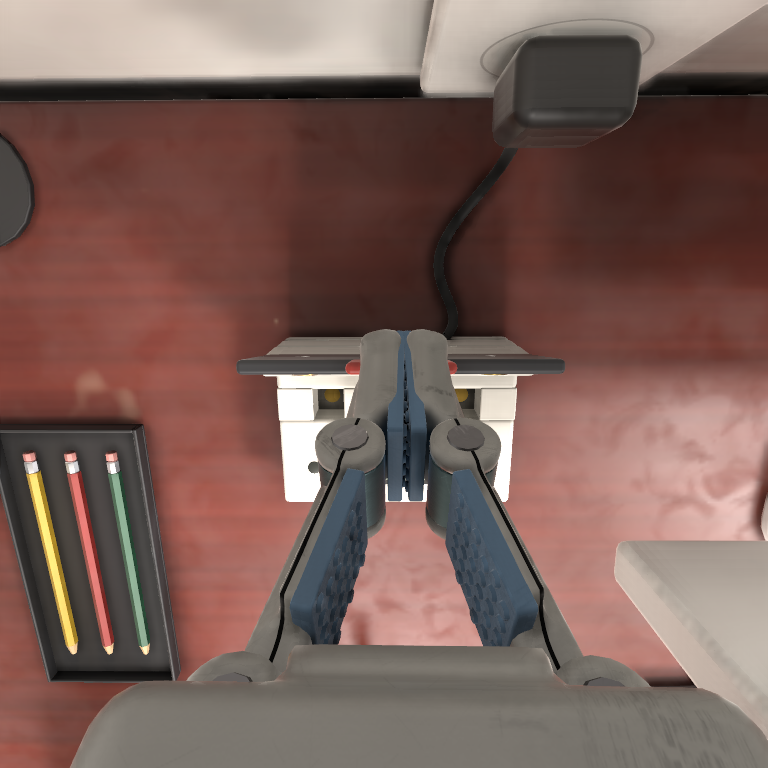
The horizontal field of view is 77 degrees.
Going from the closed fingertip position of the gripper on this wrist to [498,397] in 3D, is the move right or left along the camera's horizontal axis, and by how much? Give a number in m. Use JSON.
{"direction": "right", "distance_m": 0.061}

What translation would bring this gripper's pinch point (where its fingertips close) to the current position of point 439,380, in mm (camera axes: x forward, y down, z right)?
(-17, -3, 8)

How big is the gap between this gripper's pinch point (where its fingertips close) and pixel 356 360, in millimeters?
50

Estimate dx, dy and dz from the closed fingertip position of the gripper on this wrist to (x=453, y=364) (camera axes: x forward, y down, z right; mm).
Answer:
(34, -9, 19)

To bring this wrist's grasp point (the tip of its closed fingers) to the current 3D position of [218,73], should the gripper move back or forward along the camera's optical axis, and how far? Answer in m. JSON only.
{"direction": "forward", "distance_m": 0.056}

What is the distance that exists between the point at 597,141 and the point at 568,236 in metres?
0.053

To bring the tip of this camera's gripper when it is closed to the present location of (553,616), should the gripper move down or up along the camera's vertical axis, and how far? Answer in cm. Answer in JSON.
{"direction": "down", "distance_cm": 3.6}

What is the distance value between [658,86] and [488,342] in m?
0.190

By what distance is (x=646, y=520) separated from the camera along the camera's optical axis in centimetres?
34.2

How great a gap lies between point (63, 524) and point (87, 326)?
0.148 metres

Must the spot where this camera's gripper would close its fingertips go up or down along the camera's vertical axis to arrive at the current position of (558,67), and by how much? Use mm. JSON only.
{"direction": "up", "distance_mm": 90}

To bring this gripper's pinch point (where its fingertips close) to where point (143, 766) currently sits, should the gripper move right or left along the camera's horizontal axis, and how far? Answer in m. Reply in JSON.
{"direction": "left", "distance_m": 0.028}

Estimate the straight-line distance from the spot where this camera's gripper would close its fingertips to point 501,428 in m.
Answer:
0.164

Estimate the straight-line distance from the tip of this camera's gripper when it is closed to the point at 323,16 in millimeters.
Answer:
115

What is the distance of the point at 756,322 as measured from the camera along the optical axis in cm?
30.2

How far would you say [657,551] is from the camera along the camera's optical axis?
21.1cm

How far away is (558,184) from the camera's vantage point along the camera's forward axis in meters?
0.281

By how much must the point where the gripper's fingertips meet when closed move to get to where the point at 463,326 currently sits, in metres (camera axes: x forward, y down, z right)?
(0.169, -0.038, 0.045)

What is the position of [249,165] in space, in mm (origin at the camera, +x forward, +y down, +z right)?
(280, -127, -78)

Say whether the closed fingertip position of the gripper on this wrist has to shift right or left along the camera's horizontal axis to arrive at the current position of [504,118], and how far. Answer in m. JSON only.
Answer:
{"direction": "right", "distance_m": 0.032}
